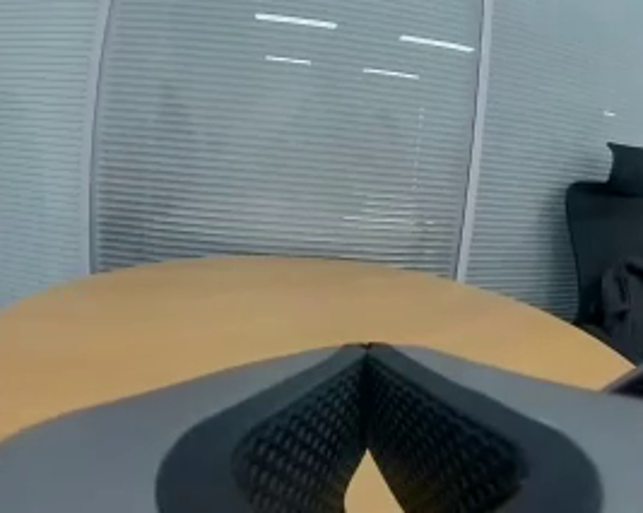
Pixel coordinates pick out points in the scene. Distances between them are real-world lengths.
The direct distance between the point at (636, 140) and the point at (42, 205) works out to 200 centimetres.
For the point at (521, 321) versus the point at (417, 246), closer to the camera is the point at (521, 321).
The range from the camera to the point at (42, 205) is 93 centimetres.
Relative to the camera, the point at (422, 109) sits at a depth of 92 centimetres.
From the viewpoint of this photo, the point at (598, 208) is 96 centimetres away.
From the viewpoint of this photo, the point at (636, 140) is 101 centimetres away.
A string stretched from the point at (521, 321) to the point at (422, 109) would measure 61 centimetres.
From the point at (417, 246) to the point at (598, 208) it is 61 centimetres.
